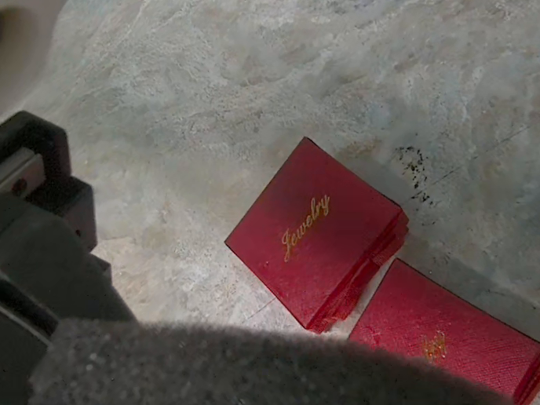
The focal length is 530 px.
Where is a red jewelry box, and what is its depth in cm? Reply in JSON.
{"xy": [322, 228], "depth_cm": 31.7}
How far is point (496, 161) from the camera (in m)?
0.32
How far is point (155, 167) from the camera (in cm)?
44.8
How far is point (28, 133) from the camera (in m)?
0.15
